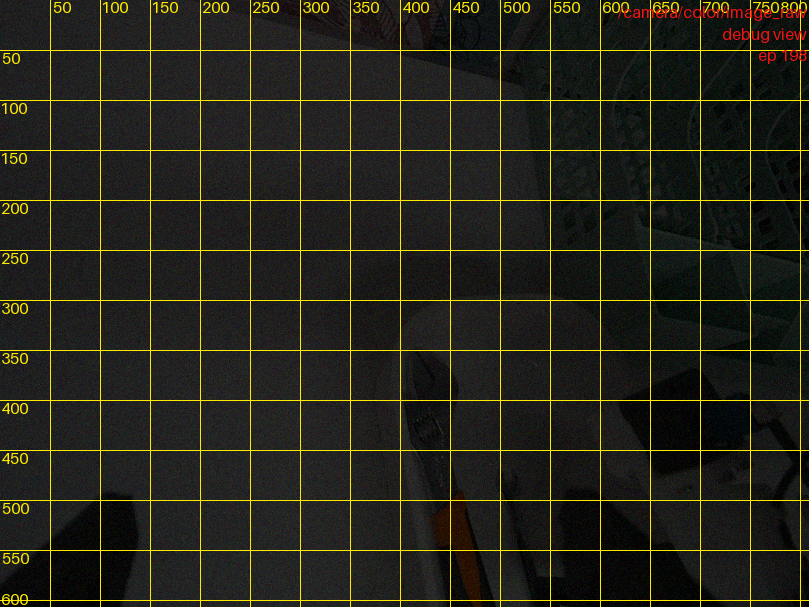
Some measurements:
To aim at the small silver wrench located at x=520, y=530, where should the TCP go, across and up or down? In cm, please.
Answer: 10.9 to the right, 20.1 down
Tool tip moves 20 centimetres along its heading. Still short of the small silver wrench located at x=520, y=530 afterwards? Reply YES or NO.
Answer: NO
